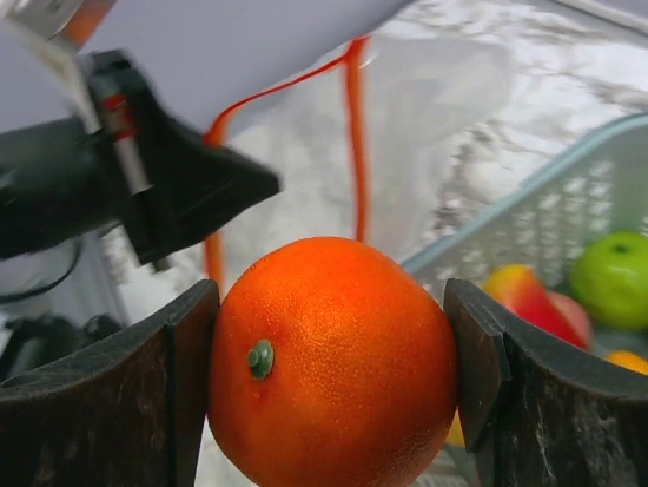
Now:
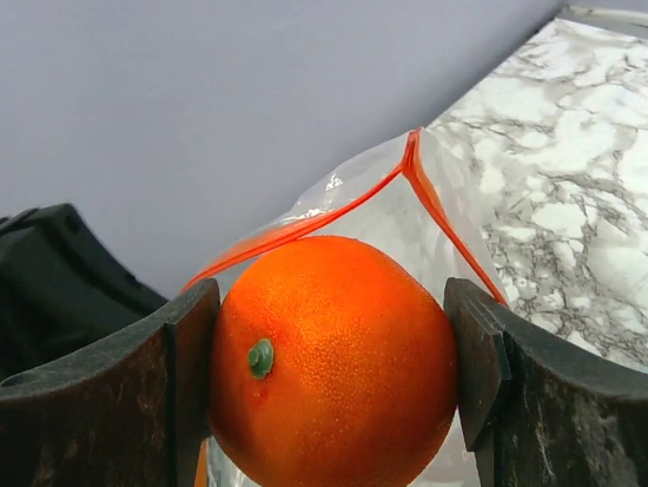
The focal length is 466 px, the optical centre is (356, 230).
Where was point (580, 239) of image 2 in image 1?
[456, 156]
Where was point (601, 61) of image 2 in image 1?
[485, 15]
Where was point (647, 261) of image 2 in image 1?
[505, 172]
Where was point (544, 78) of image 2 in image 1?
[438, 25]
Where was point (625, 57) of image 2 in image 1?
[503, 12]
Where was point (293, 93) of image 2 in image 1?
[210, 13]
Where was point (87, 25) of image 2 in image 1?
out of view
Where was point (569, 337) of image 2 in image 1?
[444, 230]
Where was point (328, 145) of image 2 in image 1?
[241, 70]
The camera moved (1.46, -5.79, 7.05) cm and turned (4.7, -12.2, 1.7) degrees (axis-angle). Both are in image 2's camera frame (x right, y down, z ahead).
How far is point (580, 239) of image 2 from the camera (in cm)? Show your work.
Match in image 1: (456, 156)
Lens distortion: small
Corrected for the turn = (456, 156) rotated by (-4.7, 12.2, -1.7) degrees = (563, 186)
Disparity in y = 186 - 239 = -53 px
Pixels from centre = 186 - 230 = -44 px
Depth = (focal length · move down - pixels from centre · move ahead) / disparity = (466 · (-5.79) - (-44) · 7.05) / (-53) = (-2698.14 - (-310.2)) / (-53) = -2387.94 / (-53) = 45.1 cm
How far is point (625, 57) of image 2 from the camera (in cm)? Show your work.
Match in image 1: (503, 12)
Lens distortion: small
Corrected for the turn = (503, 12) rotated by (-4.7, 12.2, -1.7) degrees = (607, 33)
Disparity in y = 33 - 57 = -24 px
Pixels from centre = 33 - 230 = -197 px
Depth = (focal length · move down - pixels from centre · move ahead) / disparity = (466 · (-5.79) - (-197) · 7.05) / (-24) = (-2698.14 - (-1388.85)) / (-24) = -1309.29 / (-24) = 54.6 cm
